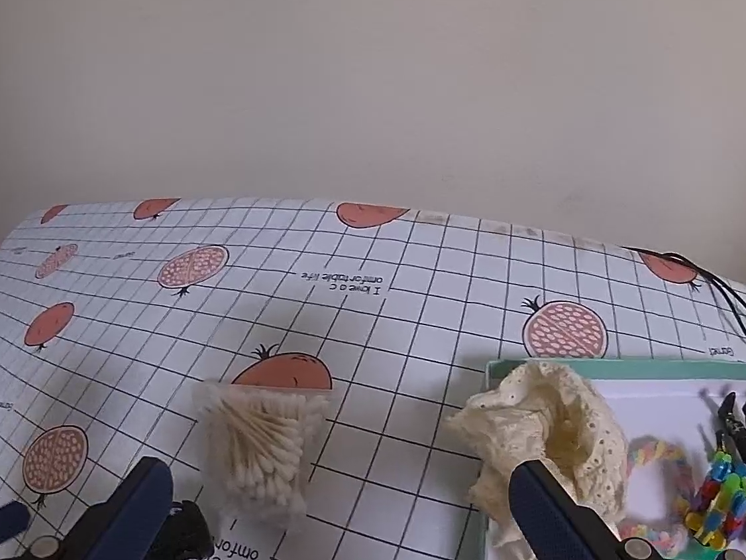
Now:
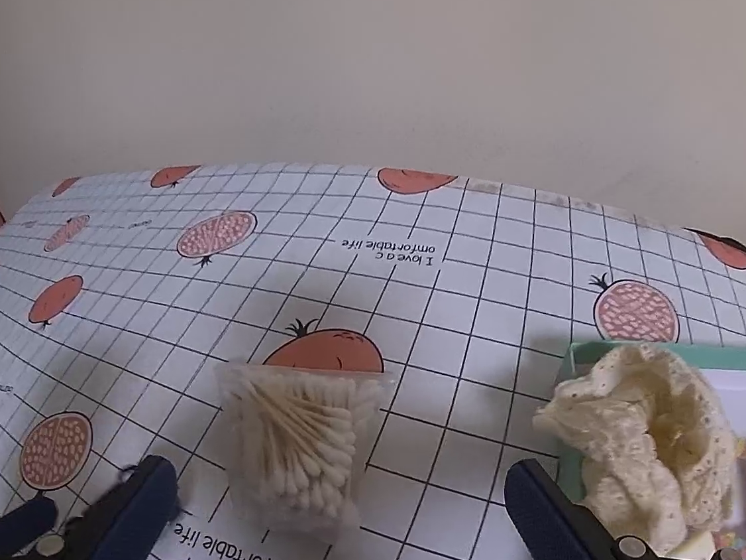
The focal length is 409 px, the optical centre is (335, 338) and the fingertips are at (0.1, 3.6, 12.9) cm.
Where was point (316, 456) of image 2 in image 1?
[270, 456]
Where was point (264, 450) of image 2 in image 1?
[230, 453]
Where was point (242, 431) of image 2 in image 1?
[213, 439]
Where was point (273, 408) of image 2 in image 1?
[237, 419]
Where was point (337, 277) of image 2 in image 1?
[296, 306]
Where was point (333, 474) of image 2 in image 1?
[283, 470]
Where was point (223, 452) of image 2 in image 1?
[198, 457]
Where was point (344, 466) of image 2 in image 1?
[293, 464]
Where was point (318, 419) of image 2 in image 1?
[273, 427]
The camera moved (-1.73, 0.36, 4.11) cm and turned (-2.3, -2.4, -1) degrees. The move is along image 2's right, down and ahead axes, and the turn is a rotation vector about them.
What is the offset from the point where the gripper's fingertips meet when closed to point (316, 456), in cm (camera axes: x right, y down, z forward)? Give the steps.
Match in image 1: (270, 456)
Lens distortion: too large to triangulate
Depth by eye ≈ 16.0 cm
Right of the camera = (x − centre x) × depth ÷ focal length = (316 − 335) × 16.0 ÷ 409 = -0.7 cm
Down from the camera = (y − centre y) × depth ÷ focal length = (456 − 338) × 16.0 ÷ 409 = 4.6 cm
Offset = (right, down, depth) − fingertips = (-0.7, 4.6, 16.0) − (0.1, 3.6, 12.9) = (-0.8, 1.0, 3.1) cm
Would closing now pinch that exact spot? no
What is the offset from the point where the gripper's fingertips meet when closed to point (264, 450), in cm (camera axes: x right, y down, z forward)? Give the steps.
Match in image 1: (230, 453)
Lens distortion: too large to triangulate
Depth by eye ≈ 16.3 cm
Right of the camera ≈ -3.0 cm
Down from the camera ≈ 4.6 cm
Offset = (right, down, depth) − fingertips = (-3.0, 4.6, 16.3) − (0.1, 3.6, 12.9) = (-3.1, 1.0, 3.4) cm
Would closing now pinch that exact spot? no
